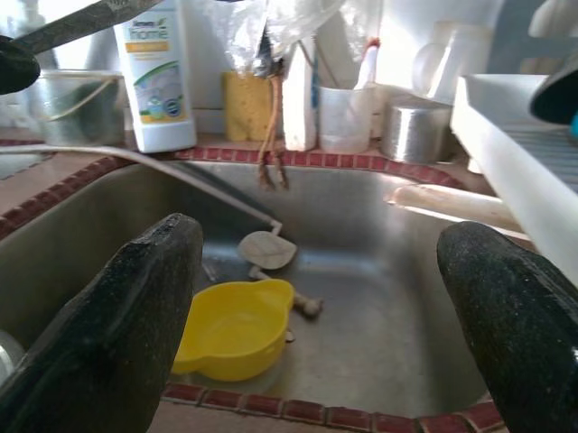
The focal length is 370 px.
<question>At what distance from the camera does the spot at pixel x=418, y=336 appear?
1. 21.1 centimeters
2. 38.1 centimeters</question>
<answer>2</answer>
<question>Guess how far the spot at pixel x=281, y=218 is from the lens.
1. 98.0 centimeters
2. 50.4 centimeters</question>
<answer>2</answer>
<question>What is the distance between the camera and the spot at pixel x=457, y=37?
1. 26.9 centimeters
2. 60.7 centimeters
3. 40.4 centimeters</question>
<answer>3</answer>
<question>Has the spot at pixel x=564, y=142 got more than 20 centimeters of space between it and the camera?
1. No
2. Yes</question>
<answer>2</answer>
